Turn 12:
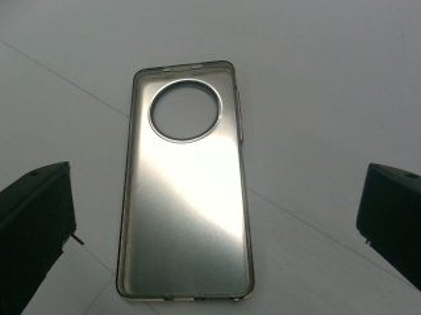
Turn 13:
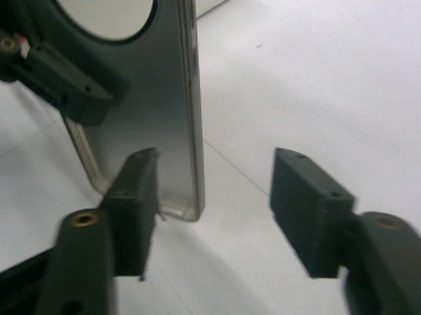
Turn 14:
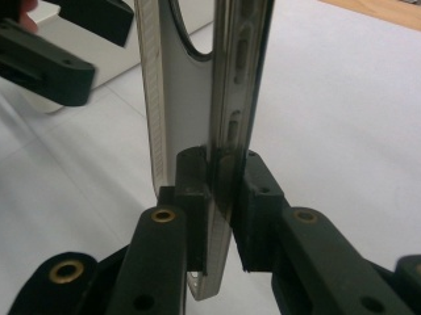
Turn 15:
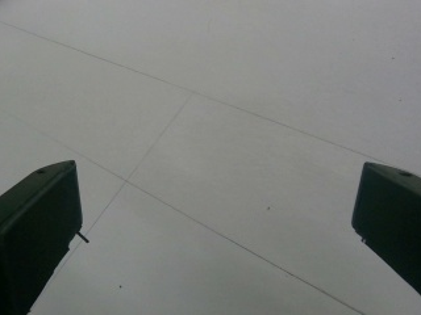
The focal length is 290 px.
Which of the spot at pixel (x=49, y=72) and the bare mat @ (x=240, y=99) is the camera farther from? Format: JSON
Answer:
{"result": "spot at pixel (x=49, y=72)"}
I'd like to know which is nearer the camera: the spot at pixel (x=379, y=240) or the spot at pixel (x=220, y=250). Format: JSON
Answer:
{"result": "spot at pixel (x=379, y=240)"}
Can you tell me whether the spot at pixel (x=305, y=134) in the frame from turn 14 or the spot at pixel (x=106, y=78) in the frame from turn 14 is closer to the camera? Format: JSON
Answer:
{"result": "spot at pixel (x=305, y=134) in the frame from turn 14"}
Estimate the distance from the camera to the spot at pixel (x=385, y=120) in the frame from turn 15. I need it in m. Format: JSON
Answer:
{"result_m": 0.211}
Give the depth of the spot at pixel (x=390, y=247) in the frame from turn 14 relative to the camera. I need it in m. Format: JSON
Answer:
{"result_m": 0.204}
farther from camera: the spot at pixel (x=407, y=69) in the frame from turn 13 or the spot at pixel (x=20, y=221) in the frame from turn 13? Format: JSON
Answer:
{"result": "spot at pixel (x=407, y=69) in the frame from turn 13"}
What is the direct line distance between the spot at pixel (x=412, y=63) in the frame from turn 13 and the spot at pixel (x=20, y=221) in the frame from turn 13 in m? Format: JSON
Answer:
{"result_m": 0.363}
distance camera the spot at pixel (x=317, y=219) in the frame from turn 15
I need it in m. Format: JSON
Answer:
{"result_m": 0.180}
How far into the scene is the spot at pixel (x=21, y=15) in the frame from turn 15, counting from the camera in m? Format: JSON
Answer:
{"result_m": 0.325}
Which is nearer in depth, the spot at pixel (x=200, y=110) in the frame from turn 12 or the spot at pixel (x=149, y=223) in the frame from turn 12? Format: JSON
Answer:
{"result": "spot at pixel (x=149, y=223) in the frame from turn 12"}
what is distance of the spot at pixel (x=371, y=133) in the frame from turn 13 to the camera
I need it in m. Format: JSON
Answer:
{"result_m": 0.231}
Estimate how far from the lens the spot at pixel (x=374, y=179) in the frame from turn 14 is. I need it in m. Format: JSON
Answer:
{"result_m": 0.235}
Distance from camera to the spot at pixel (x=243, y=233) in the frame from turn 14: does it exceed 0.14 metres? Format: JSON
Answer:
{"result": false}
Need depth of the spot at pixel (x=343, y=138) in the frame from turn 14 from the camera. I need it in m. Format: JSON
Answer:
{"result_m": 0.261}
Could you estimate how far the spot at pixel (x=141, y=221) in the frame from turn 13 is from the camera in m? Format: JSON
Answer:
{"result_m": 0.072}
